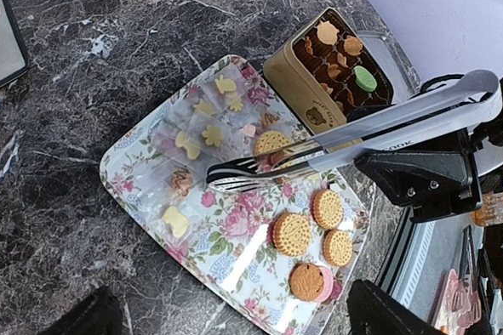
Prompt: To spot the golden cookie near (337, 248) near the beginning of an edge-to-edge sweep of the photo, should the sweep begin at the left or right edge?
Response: right

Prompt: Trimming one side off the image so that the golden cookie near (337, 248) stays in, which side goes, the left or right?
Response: left

